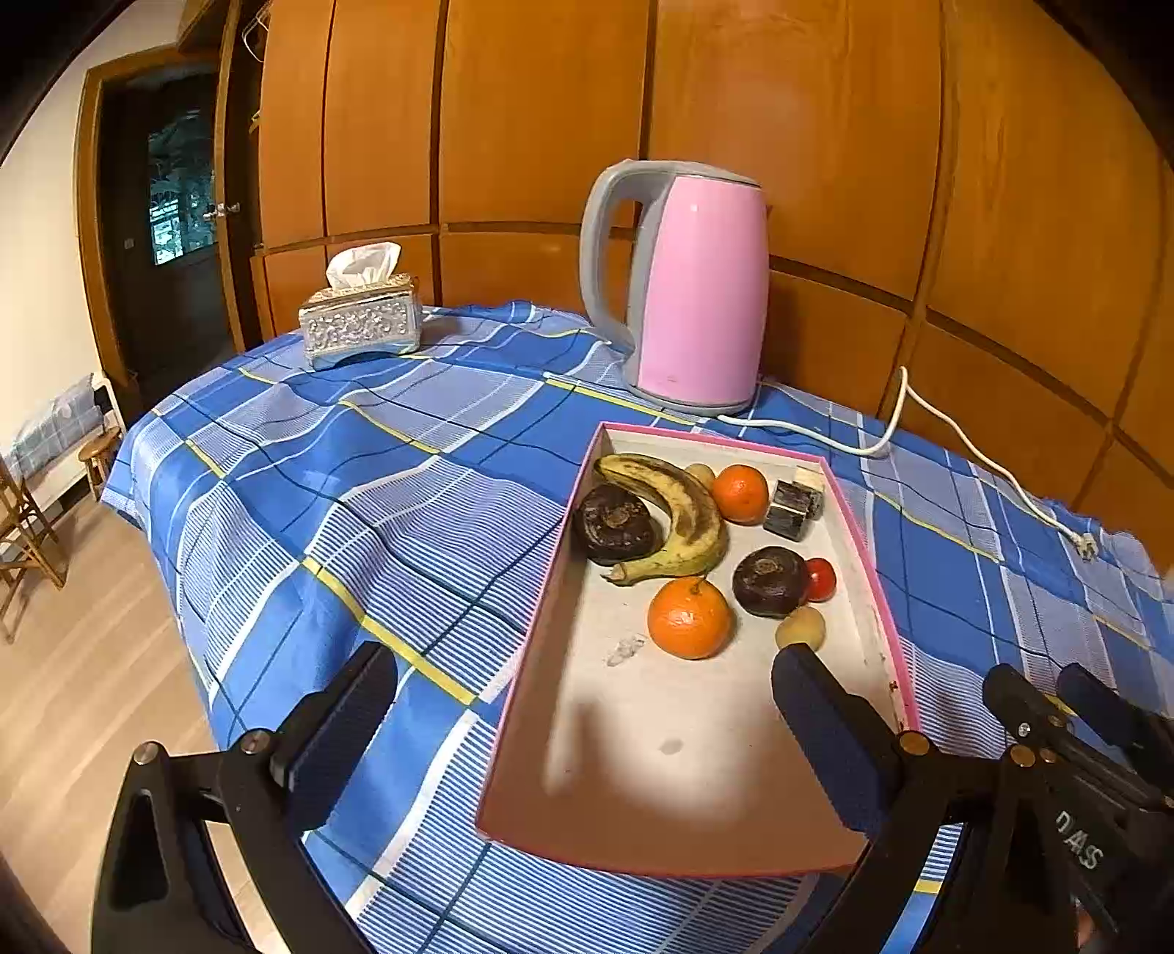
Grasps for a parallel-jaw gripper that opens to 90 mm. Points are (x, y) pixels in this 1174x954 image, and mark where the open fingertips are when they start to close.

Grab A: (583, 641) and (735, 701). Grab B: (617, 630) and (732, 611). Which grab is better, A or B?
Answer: B

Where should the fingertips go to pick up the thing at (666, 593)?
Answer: [[621, 616], [747, 646]]

